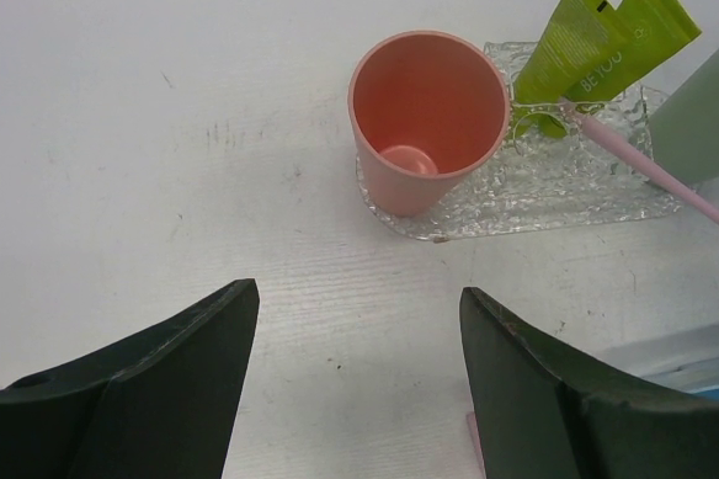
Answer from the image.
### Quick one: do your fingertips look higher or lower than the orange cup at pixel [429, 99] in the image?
lower

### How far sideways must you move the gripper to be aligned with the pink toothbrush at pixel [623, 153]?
right: 161 millimeters

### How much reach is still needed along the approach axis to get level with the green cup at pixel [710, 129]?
165 millimeters

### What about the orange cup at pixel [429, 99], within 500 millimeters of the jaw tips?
yep

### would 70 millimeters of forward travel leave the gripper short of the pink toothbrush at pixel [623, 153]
yep

